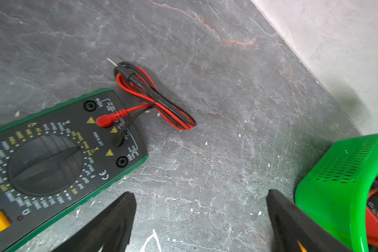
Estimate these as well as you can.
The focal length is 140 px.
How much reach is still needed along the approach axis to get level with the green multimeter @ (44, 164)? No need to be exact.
Depth-wise, along the approach, the green multimeter @ (44, 164) lies in front of the fingers by 0.02 m.
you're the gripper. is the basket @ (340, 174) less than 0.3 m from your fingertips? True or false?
True
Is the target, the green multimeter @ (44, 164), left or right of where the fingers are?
In this image, the green multimeter @ (44, 164) sits on the gripper's left.
